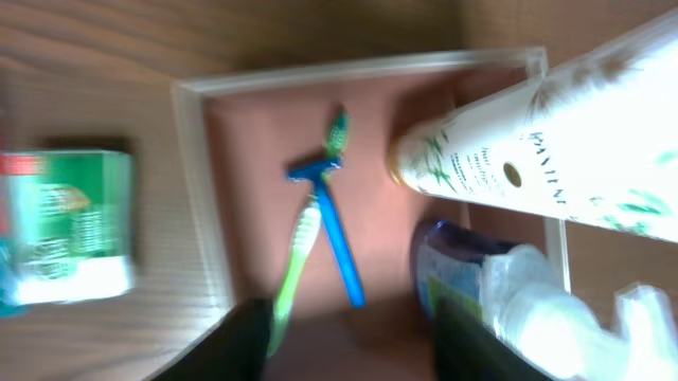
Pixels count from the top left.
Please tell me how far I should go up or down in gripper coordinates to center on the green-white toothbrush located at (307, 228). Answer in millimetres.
It's 65 millimetres down in the gripper's frame.

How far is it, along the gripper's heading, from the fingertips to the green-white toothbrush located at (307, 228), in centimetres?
About 14.7 centimetres.

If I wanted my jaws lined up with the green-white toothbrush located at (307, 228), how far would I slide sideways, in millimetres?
Best guess: 25 millimetres to the left.

